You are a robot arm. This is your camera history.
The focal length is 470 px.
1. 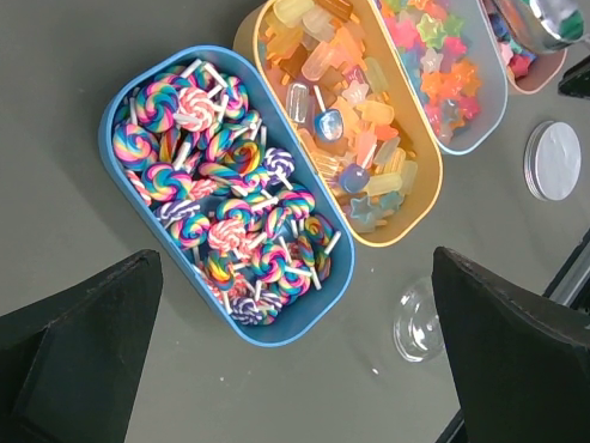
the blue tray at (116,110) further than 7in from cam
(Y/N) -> Y.
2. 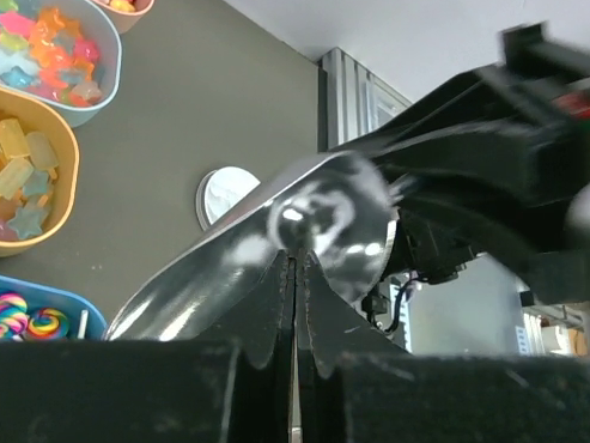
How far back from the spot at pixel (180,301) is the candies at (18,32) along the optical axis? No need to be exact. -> ~8in.
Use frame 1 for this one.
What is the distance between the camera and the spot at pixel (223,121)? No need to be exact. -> ~12in.
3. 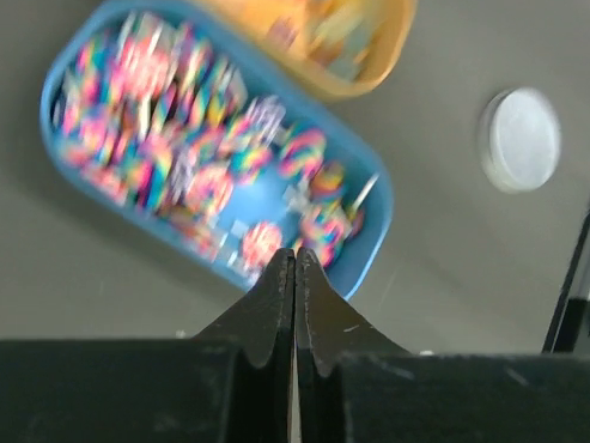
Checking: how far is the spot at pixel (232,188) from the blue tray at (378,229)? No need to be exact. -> ~4in.
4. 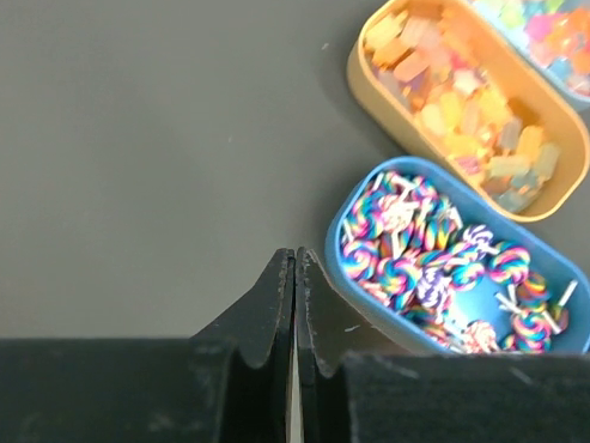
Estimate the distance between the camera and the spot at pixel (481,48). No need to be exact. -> ~14in.
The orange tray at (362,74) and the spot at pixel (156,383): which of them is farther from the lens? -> The orange tray at (362,74).
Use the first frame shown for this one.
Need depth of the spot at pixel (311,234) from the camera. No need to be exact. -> ~14in.
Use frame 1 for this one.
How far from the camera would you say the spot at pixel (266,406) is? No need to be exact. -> ~14in.
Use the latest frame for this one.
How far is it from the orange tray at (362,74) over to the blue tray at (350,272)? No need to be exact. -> ~5in.
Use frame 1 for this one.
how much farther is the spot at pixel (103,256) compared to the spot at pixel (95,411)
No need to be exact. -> ~7in.
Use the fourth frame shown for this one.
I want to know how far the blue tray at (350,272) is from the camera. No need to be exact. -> ~12in.
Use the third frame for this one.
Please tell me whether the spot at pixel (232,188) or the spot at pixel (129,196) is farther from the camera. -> The spot at pixel (232,188).
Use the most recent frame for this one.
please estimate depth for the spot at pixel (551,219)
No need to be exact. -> ~15in.
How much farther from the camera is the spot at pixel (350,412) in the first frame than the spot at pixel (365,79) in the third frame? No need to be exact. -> 4in.
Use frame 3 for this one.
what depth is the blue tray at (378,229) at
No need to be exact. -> ~11in.
